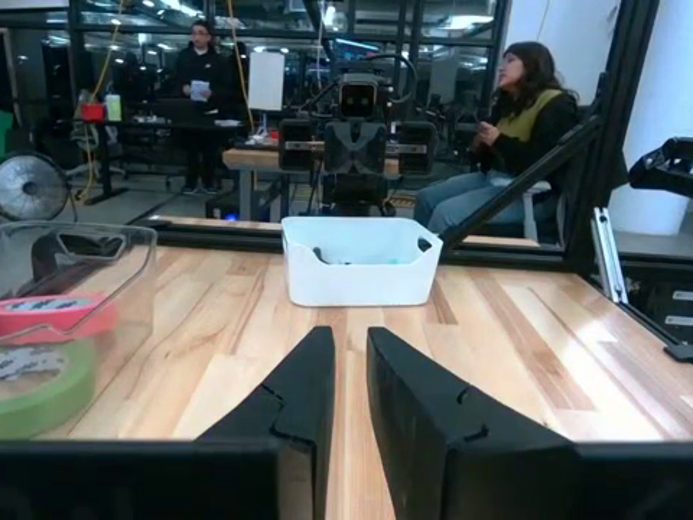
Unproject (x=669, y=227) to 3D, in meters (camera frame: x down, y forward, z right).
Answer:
(-0.267, 4.050, 2.651)

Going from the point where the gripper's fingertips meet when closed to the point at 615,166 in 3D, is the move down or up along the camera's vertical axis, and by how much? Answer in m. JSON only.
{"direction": "up", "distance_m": 0.157}

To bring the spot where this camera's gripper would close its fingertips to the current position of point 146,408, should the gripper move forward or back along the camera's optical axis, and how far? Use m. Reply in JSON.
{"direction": "forward", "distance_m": 0.256}

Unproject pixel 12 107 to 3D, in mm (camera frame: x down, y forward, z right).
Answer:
(-1455, 4189, -3186)

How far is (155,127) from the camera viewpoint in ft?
13.060

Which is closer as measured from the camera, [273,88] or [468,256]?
[468,256]

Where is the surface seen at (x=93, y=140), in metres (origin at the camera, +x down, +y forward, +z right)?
(-1.108, 4.160, -2.356)

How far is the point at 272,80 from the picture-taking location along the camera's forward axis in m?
2.181

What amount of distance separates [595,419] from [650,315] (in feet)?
1.538

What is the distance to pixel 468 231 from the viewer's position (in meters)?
0.755

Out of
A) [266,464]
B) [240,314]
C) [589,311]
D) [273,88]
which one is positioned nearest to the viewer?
[266,464]

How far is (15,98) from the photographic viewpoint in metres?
4.180

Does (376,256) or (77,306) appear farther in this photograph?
(376,256)

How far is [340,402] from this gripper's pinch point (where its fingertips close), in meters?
0.305

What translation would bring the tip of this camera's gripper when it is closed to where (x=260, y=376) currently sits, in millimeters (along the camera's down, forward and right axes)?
(87, 315, -81)

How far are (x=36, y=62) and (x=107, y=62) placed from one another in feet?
2.417

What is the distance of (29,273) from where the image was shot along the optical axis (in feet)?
1.938

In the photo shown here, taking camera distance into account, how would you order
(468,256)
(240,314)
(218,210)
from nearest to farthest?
(240,314) < (468,256) < (218,210)

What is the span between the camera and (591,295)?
68.5 centimetres

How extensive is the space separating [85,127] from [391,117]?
14.312 ft

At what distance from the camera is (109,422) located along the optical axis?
344 millimetres

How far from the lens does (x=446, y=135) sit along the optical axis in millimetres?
2459

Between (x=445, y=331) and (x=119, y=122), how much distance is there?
420.4cm

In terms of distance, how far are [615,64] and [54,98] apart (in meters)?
4.926

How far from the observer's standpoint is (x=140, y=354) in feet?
1.448

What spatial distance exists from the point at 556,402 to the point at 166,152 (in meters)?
4.393

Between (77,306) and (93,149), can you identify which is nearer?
(77,306)
